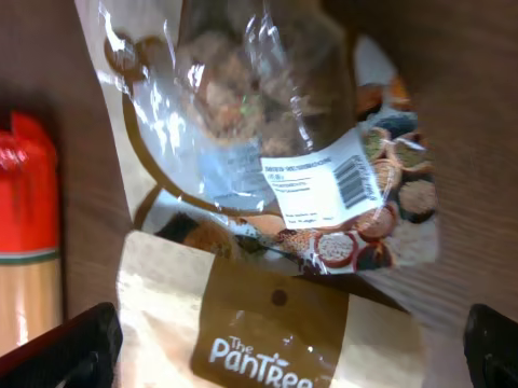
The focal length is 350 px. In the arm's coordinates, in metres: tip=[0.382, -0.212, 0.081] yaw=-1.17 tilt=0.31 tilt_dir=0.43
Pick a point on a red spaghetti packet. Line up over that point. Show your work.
Red spaghetti packet: at (5, 211)
Going straight down, the gripper lands at: (295, 243)
Gap right in the picture ≈ -0.134 m
Gap up in the picture ≈ 0.018 m
Picture right, in the arm's axes = (cos(yaw), sin(yaw)) = (cos(-1.17), sin(-1.17)) = (0.390, -0.921)
Picture up, in the arm's axes = (-sin(yaw), cos(yaw)) = (0.921, 0.390)
Move = gap right · picture right + gap up · picture up = -0.134 · (0.390, -0.921) + 0.018 · (0.921, 0.390) = (-0.036, 0.130) m
Goal = tip + move = (0.382, -0.212) + (-0.036, 0.130) = (0.346, -0.082) m
Length of the move = √((-0.036)² + 0.130²) = 0.135 m
Lined up before moving (within 0.02 m)? 0.135 ≥ 0.02, so no
